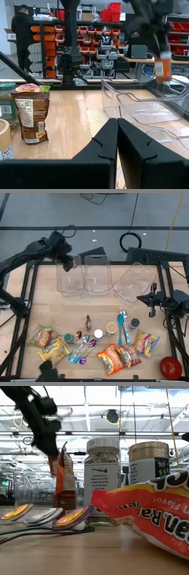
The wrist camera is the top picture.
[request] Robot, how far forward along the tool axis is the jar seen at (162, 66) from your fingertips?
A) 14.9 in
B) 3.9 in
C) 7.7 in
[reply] A
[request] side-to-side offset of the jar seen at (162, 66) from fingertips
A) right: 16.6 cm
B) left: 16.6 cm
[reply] A
